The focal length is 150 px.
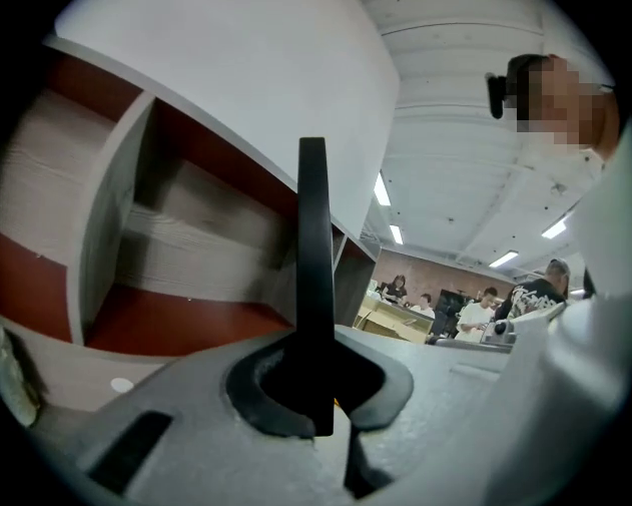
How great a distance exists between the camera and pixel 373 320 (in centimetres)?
199.3

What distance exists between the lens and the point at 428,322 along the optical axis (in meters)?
1.614

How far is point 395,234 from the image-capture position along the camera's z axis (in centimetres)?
378.8

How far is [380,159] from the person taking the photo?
65.0cm

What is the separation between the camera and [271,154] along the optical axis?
26.5cm

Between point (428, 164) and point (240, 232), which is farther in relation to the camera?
point (428, 164)

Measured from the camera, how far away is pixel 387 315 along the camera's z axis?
2.078m

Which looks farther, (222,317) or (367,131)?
(367,131)

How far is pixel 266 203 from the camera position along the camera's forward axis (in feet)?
0.860

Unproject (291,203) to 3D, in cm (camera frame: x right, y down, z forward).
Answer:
(-3.7, -7.5, 22.3)

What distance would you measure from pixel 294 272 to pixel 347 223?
0.315 metres

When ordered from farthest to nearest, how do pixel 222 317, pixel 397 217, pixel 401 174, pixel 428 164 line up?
pixel 397 217
pixel 401 174
pixel 428 164
pixel 222 317

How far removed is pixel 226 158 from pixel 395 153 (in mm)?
2306

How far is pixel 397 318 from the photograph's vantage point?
195.1 centimetres

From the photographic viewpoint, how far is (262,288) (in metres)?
0.322

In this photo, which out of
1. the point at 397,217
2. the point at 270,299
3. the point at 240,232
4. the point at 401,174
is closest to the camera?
the point at 240,232

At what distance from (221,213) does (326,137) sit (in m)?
0.339

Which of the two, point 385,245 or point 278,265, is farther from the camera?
point 385,245

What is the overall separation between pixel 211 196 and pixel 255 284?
18.9 cm

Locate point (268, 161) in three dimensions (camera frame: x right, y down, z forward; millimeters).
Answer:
(-49, -95, 140)

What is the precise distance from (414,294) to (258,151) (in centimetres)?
578.9

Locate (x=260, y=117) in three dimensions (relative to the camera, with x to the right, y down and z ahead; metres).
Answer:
(-0.104, -0.256, 0.220)

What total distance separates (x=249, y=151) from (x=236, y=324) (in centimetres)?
23.3
